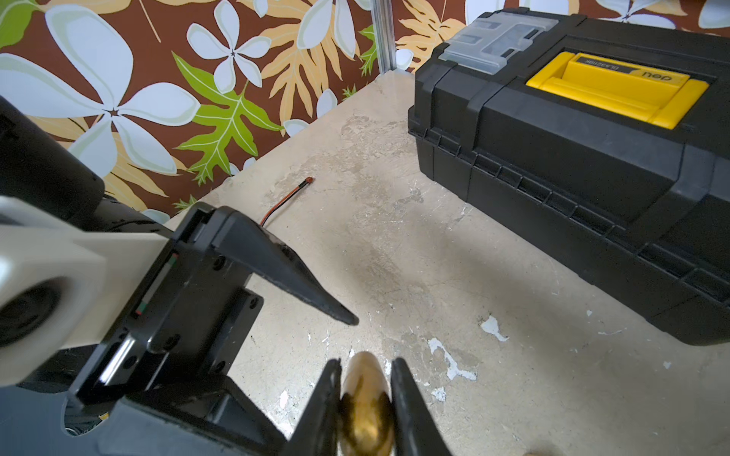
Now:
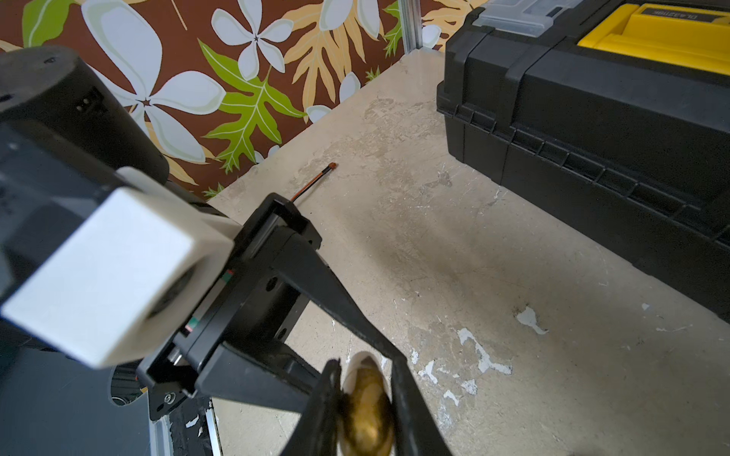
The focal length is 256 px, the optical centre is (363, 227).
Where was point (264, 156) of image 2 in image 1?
[239, 168]
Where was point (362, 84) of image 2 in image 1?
[339, 101]
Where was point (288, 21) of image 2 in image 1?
[266, 39]
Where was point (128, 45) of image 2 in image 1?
[96, 54]
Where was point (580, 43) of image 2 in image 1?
[528, 83]
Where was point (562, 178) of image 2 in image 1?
[517, 198]
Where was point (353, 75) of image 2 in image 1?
[330, 92]
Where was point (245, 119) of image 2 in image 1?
[220, 131]
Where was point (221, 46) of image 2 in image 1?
[196, 59]
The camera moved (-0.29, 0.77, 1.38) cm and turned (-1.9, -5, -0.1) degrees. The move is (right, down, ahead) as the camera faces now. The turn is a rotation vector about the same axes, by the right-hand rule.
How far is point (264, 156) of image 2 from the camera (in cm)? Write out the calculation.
Same point in image 1: (239, 168)
Lens distortion: small
Without the rotation = (239, 168) rotated by (1.9, 5, 0.1) degrees = (265, 161)
Disparity in y = 161 - 156 = 5 px, too small to triangulate
Depth by eye ≈ 64.9 cm
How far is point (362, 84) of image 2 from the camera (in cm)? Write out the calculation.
Same point in image 1: (339, 101)
Lens distortion: small, but non-square pixels can throw off triangulation
Depth by eye ≈ 70.1 cm
